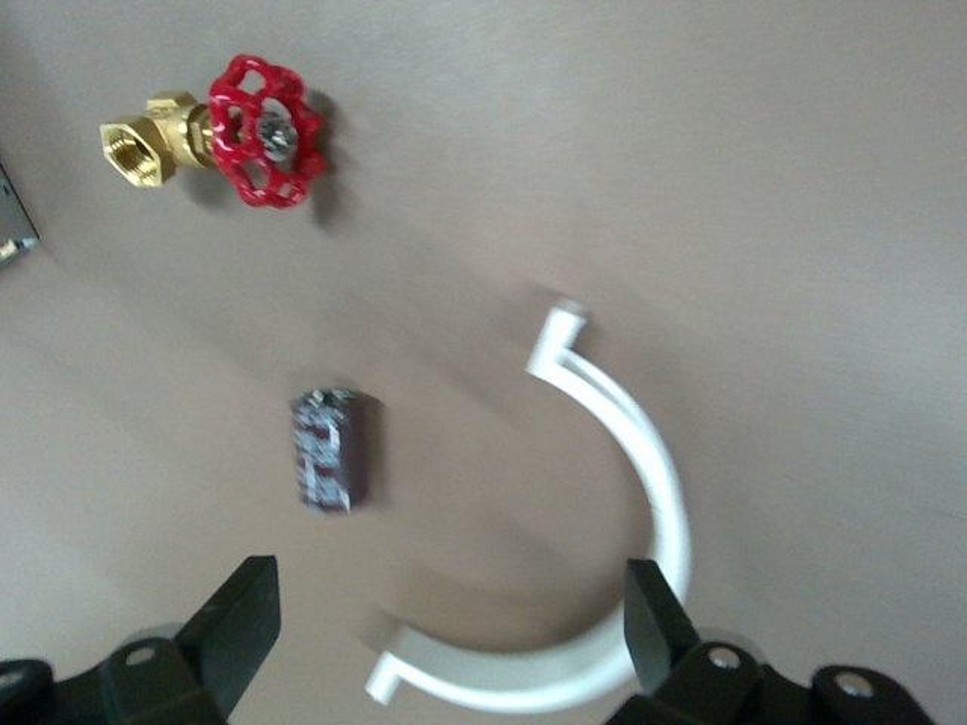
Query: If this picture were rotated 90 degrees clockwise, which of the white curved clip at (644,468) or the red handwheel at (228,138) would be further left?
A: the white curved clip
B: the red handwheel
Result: A
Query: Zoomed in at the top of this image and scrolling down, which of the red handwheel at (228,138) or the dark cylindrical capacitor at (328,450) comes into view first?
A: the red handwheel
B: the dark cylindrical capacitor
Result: A
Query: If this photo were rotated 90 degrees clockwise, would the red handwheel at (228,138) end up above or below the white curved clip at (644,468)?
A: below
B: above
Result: B
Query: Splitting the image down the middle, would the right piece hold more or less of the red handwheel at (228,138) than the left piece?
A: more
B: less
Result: B
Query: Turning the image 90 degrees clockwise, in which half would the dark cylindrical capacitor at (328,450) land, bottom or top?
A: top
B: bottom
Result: A
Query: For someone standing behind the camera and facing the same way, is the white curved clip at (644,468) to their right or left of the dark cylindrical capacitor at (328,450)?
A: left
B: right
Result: B
